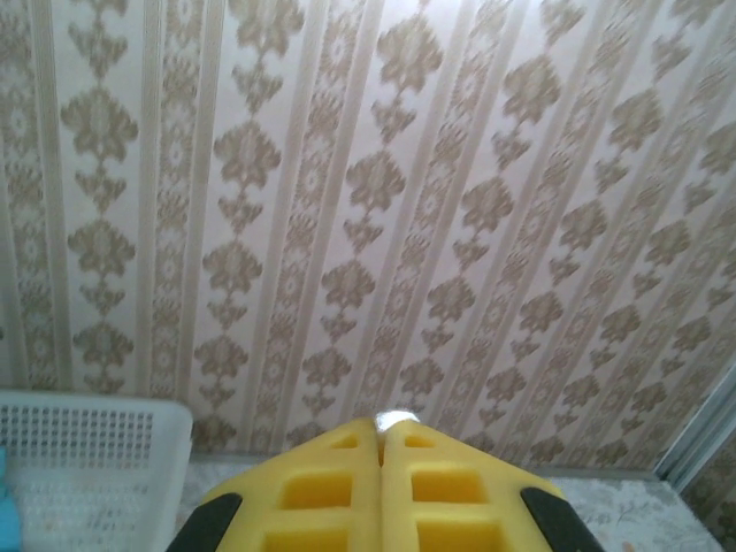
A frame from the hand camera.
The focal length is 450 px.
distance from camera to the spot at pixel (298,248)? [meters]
0.531
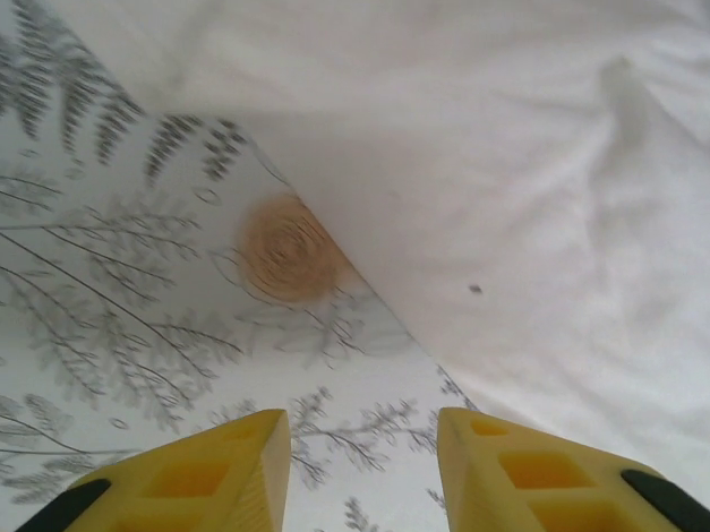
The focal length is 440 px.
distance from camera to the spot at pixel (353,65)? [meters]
0.169
